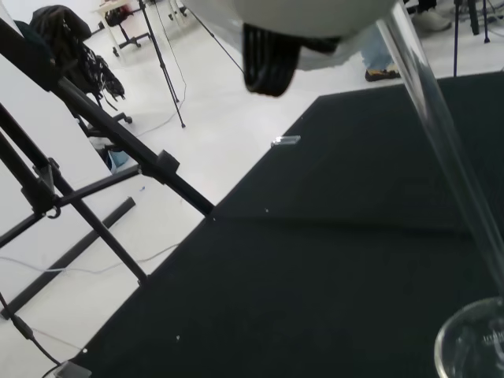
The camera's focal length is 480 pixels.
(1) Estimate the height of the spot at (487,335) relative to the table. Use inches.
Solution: 3.0
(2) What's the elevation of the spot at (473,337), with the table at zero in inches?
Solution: 3.1
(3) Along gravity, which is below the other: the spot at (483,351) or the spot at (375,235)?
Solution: spot at (375,235)
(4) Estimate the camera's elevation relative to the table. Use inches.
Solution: 11.7
